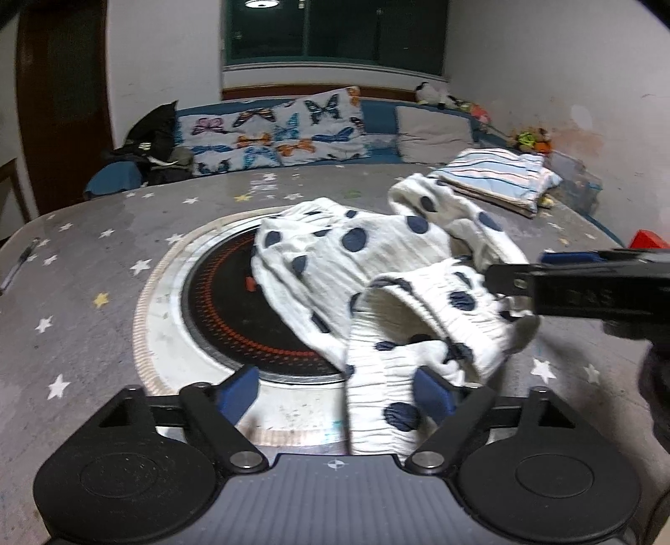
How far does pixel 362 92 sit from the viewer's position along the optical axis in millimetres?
1991

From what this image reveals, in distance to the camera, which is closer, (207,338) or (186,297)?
(207,338)

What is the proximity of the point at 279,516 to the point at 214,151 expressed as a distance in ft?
5.850

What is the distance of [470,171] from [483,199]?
0.235 ft

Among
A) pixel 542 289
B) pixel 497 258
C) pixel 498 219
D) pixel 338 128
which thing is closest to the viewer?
pixel 542 289

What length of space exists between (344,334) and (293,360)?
1.57 inches

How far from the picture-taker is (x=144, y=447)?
0.055 meters

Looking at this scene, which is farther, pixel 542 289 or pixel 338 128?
pixel 338 128

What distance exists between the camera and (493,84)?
1.822 meters

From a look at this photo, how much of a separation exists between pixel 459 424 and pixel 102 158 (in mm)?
1741

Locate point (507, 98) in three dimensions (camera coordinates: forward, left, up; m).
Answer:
(1.742, -1.285, 1.485)

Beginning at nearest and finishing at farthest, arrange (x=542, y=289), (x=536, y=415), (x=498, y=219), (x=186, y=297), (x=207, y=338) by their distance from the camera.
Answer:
(x=536, y=415) < (x=542, y=289) < (x=207, y=338) < (x=186, y=297) < (x=498, y=219)

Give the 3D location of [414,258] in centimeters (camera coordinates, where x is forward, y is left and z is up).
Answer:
(22.6, -5.7, 2.7)

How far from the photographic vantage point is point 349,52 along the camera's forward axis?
2090 mm

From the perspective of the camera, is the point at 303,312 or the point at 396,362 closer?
the point at 396,362

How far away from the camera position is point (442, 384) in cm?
11.6

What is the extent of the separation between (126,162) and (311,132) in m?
1.049

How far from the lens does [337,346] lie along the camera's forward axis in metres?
0.216

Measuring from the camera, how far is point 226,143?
151.4 centimetres

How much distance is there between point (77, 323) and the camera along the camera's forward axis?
0.695 ft

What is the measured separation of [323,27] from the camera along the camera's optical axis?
6.210ft

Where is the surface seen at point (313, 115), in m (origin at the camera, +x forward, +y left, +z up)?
(1.618, 0.140, 1.061)

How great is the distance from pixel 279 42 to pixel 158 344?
2722mm
